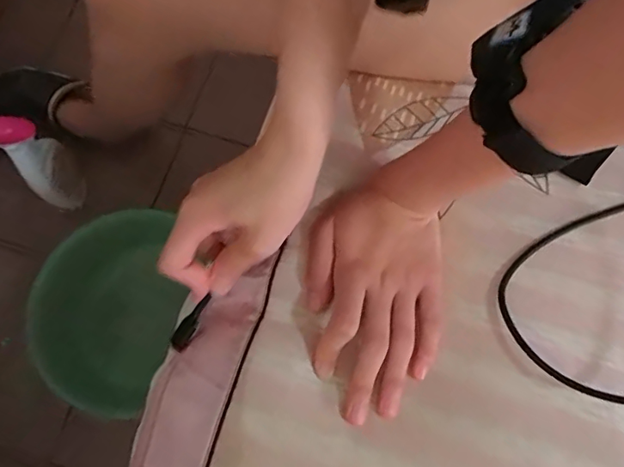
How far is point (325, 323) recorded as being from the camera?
34.7 cm

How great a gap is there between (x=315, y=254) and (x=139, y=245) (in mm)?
496

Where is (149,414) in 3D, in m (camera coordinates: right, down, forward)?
(-0.108, 0.121, 0.333)

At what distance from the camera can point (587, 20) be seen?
211 millimetres

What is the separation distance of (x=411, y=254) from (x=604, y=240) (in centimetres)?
14.4

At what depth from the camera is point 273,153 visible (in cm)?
29.9

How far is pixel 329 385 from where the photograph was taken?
0.333m

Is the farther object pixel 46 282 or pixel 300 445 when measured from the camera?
pixel 46 282

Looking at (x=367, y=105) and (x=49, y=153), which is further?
(x=49, y=153)

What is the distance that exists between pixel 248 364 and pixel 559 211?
0.845 feet

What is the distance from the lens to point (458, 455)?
1.045 feet

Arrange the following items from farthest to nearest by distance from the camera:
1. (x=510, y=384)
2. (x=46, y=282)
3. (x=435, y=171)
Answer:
(x=46, y=282), (x=510, y=384), (x=435, y=171)

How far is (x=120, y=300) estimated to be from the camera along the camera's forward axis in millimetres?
759

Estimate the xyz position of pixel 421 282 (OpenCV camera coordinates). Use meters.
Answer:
(0.077, 0.034, 0.350)

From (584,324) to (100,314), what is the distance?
640 mm

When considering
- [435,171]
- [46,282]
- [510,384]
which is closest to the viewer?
[435,171]

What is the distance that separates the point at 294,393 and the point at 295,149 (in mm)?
160

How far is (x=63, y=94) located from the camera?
79.9 centimetres

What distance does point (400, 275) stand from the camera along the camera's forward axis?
34.8cm

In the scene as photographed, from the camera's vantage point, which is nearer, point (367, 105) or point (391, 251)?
point (391, 251)

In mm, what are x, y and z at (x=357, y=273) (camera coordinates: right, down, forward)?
(32, 28, 344)

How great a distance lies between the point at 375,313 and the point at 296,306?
0.189 ft

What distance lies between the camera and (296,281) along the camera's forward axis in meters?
0.363
